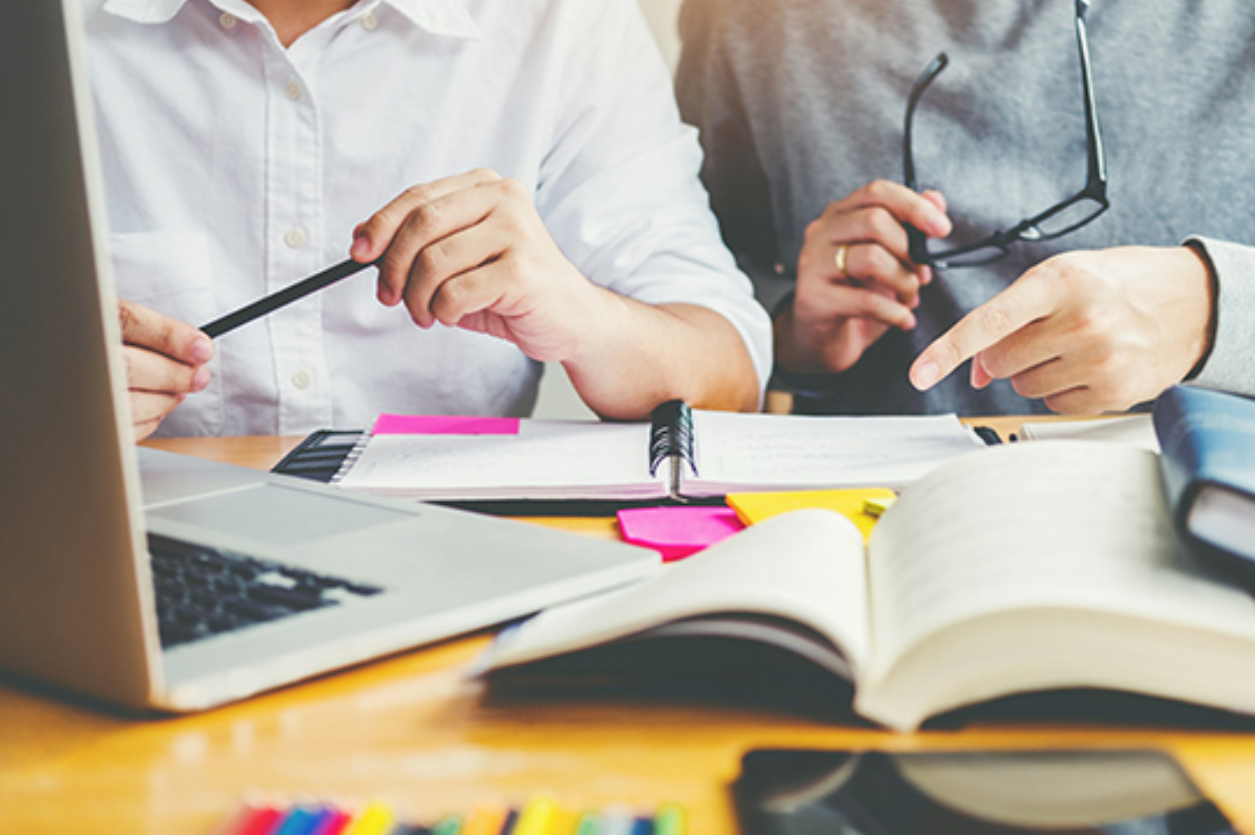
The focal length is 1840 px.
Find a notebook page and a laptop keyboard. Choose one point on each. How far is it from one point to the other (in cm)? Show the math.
Notebook page: pixel (822, 451), depth ≈ 93.5 cm
Laptop keyboard: pixel (233, 590), depth ≈ 69.0 cm
Difference in the image plane ≈ 24.1 cm
Depth difference = 93.5 − 69.0 = 24.5 cm
Total distance = √(difference in the image plane² + depth difference²) = √(24.1² + 24.5²) = 34.4 cm
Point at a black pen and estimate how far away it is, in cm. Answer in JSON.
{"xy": [284, 298], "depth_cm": 95.1}
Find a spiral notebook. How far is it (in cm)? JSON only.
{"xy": [650, 453], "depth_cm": 91.9}
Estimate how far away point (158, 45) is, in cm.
113.1
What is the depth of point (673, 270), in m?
1.19
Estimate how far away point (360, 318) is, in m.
1.19
